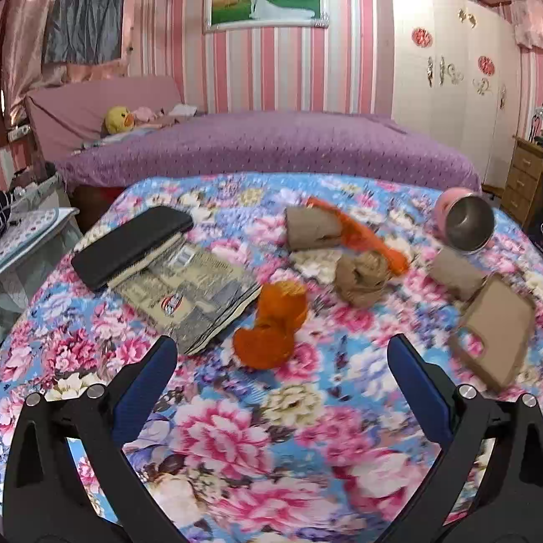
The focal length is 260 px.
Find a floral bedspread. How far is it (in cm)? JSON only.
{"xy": [239, 439], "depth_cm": 12.4}
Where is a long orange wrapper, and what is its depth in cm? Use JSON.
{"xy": [364, 240], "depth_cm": 23.8}
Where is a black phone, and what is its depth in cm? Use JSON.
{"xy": [133, 247], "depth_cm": 25.1}
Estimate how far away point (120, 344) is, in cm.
16.9
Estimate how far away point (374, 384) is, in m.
0.15
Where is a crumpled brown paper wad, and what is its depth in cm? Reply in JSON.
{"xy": [362, 274], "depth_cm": 19.3}
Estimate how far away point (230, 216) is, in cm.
31.7
